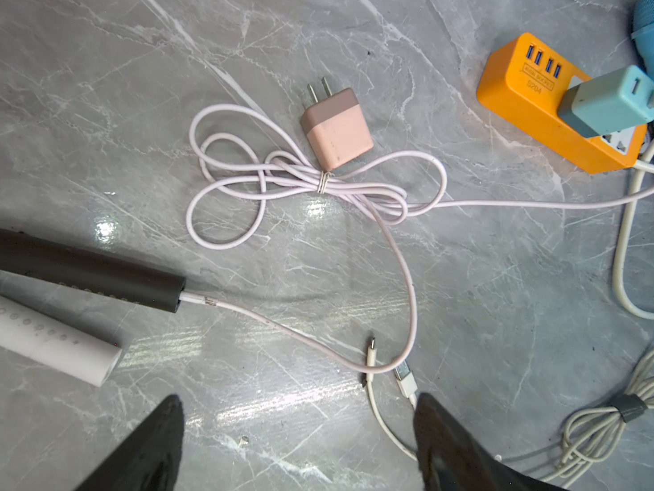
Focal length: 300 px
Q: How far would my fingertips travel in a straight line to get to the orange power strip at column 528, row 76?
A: 305 mm
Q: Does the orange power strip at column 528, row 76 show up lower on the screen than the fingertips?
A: no
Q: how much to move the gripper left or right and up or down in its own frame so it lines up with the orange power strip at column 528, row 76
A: right 191 mm, up 89 mm
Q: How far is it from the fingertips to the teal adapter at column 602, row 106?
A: 304 mm
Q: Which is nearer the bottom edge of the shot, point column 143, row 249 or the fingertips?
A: the fingertips
